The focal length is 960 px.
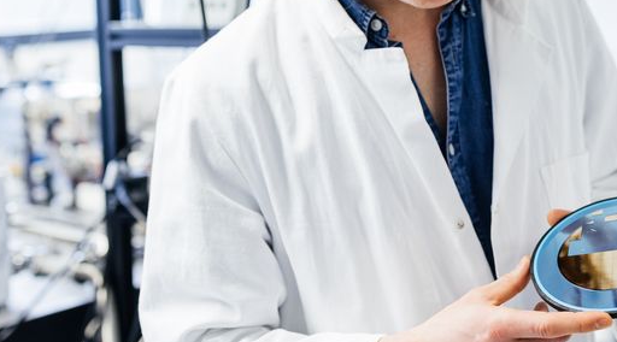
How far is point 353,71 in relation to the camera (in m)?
1.08

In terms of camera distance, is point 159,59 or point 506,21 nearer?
point 506,21

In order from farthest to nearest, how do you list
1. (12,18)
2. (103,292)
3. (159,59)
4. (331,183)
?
(12,18)
(159,59)
(103,292)
(331,183)

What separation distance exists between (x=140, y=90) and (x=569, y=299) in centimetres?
168

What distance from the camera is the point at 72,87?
2374 mm

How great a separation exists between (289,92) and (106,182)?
903mm

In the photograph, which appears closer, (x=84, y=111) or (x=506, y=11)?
(x=506, y=11)

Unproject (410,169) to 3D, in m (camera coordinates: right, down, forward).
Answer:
(0.11, 0.00, 1.06)

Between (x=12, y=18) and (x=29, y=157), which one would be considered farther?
(x=12, y=18)

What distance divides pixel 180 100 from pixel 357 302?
30cm

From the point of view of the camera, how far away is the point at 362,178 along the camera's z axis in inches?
41.8

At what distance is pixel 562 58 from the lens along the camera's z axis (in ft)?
3.84

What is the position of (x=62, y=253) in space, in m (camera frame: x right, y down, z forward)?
(-0.57, 0.19, 2.25)

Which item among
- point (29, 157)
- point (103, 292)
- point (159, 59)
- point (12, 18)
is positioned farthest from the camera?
point (12, 18)

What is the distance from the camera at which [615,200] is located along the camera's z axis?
98cm

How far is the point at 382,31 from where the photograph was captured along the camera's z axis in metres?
1.10

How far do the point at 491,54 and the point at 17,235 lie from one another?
1.60 meters

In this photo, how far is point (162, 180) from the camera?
108cm

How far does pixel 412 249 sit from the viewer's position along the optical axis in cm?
106

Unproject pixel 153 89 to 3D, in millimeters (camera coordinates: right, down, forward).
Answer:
(-396, -208, 2440)

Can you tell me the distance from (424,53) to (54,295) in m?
1.20

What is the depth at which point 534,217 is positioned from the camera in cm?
112

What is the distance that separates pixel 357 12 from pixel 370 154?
6.8 inches
